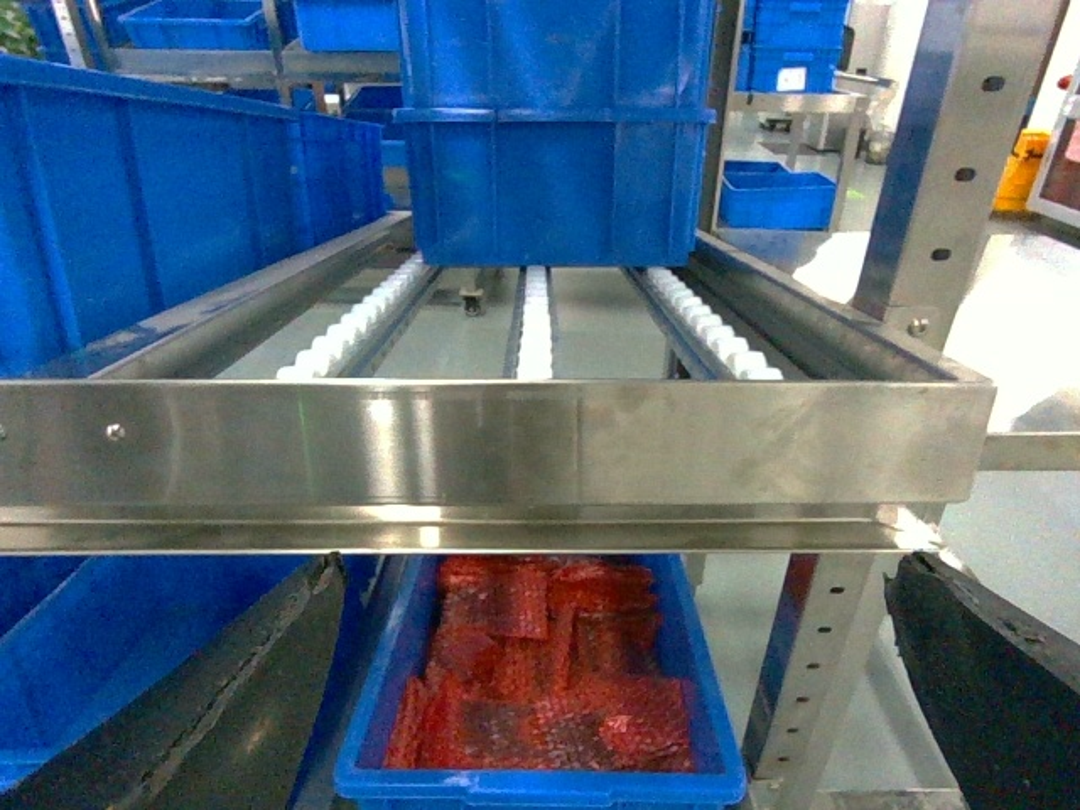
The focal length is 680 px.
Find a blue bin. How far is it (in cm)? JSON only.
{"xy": [515, 186], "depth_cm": 74.8}
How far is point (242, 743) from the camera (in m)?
0.073
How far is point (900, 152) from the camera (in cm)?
42.4
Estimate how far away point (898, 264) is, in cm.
42.6
